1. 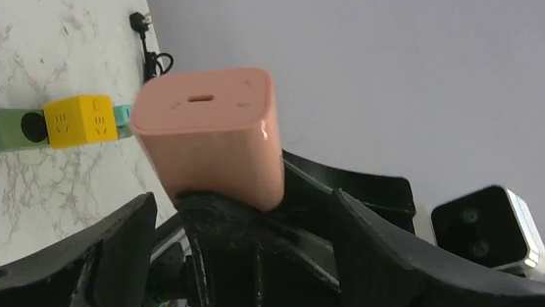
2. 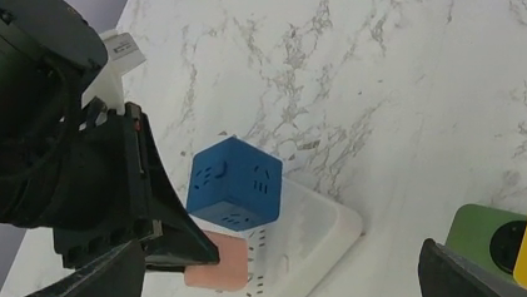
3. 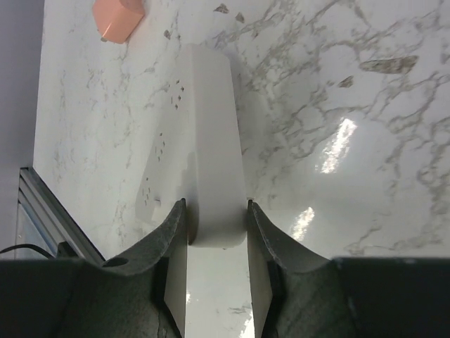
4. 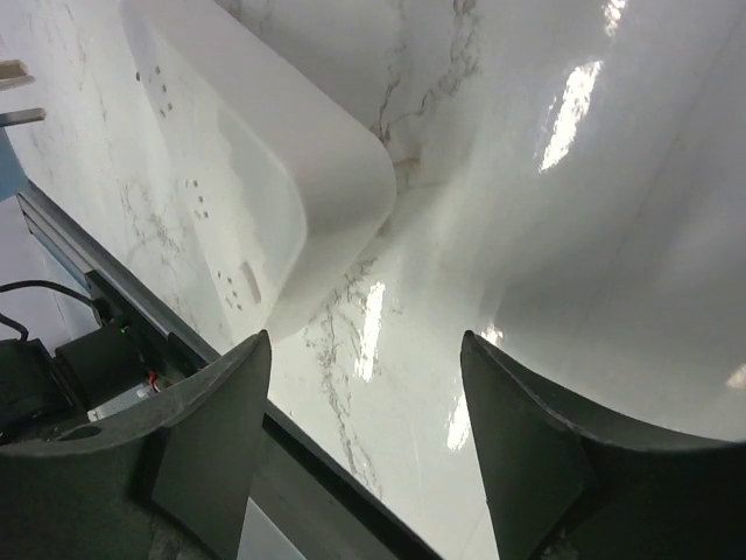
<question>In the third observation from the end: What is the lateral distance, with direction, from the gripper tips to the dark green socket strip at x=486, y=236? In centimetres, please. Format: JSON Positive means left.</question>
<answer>{"left_cm": -14.0}</answer>
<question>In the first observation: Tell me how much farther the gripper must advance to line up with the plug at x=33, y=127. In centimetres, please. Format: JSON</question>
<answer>{"result_cm": 23.3}</answer>
